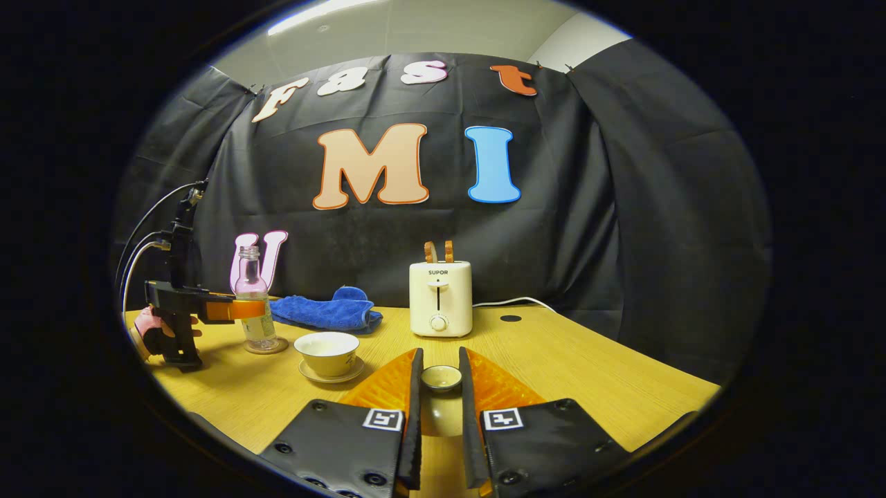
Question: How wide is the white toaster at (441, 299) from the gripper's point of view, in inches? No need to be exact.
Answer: 5 in

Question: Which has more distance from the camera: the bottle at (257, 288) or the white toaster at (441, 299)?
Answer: the white toaster

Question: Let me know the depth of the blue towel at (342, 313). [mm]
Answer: 461 mm

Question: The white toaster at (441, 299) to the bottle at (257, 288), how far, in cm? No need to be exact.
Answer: 35 cm

